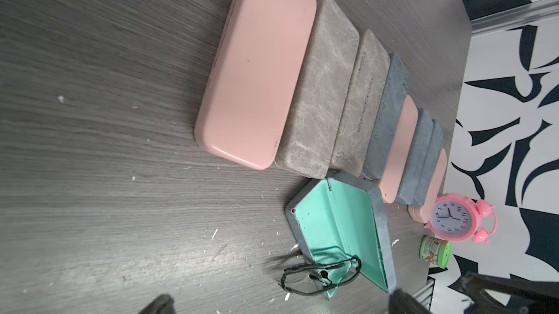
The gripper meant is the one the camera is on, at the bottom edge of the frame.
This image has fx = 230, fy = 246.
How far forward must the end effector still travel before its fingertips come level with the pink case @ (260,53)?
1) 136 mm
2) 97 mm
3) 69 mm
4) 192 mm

1

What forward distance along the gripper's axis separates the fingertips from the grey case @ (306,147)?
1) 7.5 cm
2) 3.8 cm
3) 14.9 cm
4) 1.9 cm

3

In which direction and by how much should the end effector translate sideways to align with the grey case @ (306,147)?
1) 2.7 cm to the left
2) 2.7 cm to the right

2

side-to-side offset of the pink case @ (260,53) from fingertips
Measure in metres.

0.014 m to the left.

